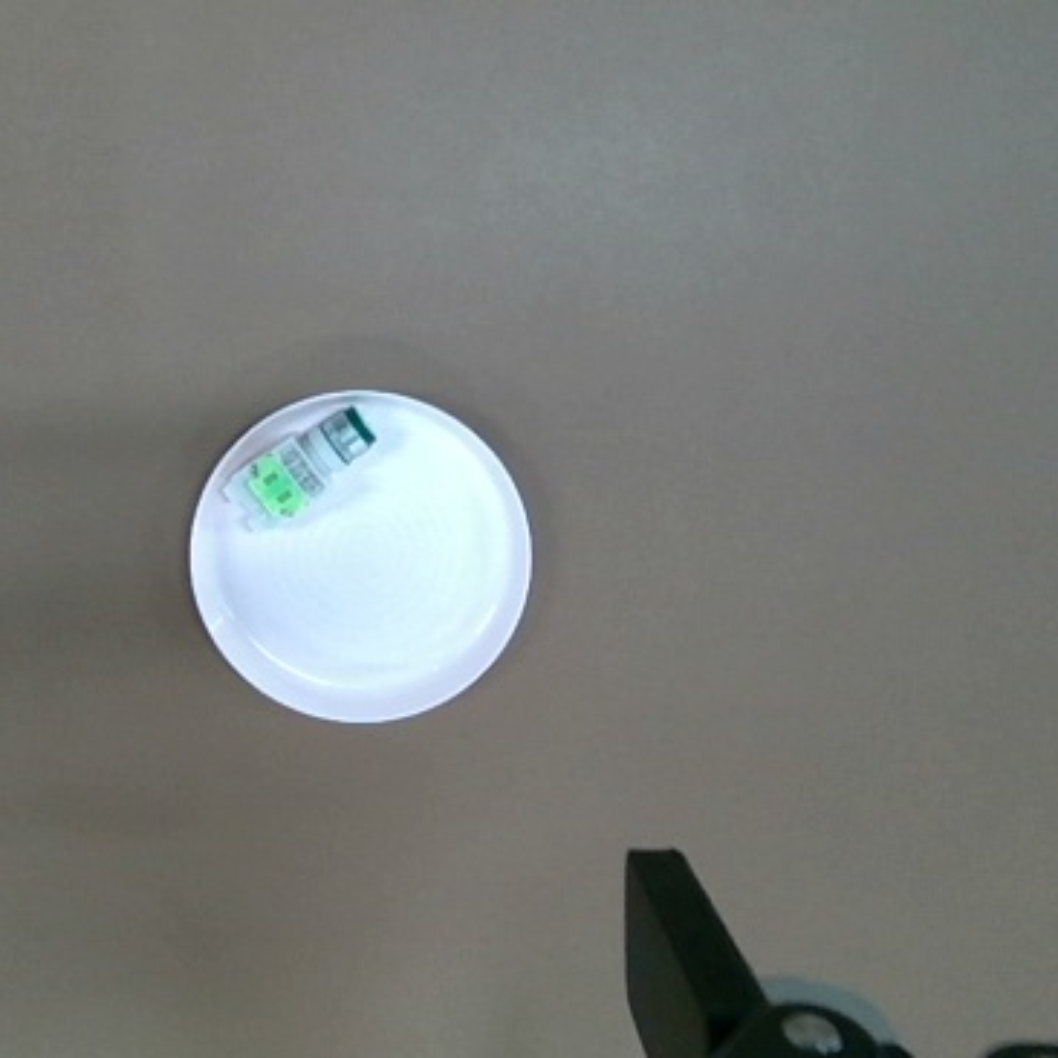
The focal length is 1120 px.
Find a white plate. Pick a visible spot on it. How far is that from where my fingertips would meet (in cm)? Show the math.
Where the fingertips would meet: at (296, 874), depth ≈ 16.4 cm
White plate: at (365, 594), depth ≈ 62.4 cm
Forward = object depth - fingertip depth = 62.4 - 16.4 = 46.0 cm
Right of the fingertips ≈ 0.8 cm
Down from the fingertips ≈ 1.1 cm
Total distance = sqrt(forward^2 + right^2 + down^2) = sqrt(46.0^2 + 0.8^2 + 1.1^2) = 46.0 cm
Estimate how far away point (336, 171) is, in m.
0.59
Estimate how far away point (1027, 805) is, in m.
0.64
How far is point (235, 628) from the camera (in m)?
0.62
